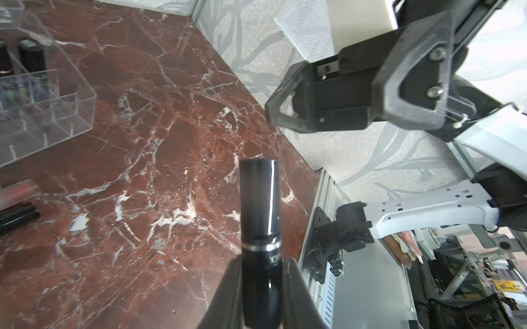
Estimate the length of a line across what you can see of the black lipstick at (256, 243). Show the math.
Actual size ≈ 1.8 cm
Edge pixels: (241, 244), (282, 243)
Apparent size = √((282 - 241)² + (244 - 243)²) = 41 px
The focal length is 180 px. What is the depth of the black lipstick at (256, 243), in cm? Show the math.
Depth = focal length × actual size / apparent size = 180 × 1.8 / 41 = 7.9 cm
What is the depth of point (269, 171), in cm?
8.3
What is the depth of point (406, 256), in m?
0.815
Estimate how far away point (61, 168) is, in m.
0.240
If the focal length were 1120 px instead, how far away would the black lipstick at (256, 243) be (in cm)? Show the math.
Depth = focal length × actual size / apparent size = 1120 × 1.8 / 41 = 49.2 cm
